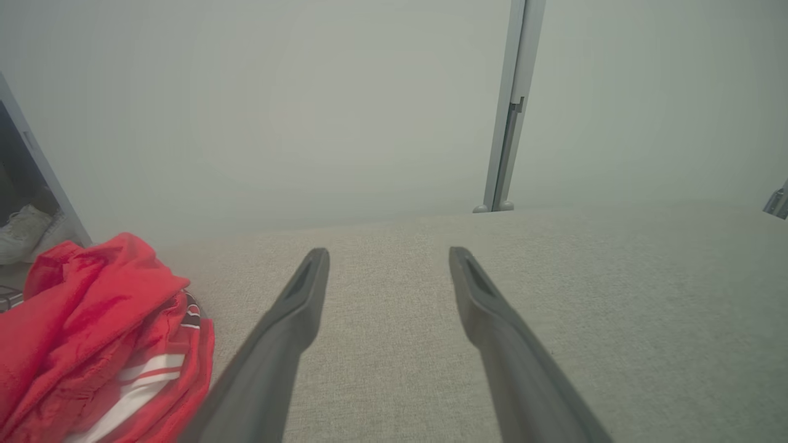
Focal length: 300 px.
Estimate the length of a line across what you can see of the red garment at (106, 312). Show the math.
True span ≈ 12.8 cm
Opposite edges: (106, 243), (106, 415)
Span in pixels = 415 - 243 = 172 px
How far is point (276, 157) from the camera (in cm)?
66.1
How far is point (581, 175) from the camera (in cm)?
80.5
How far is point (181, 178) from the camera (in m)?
0.649
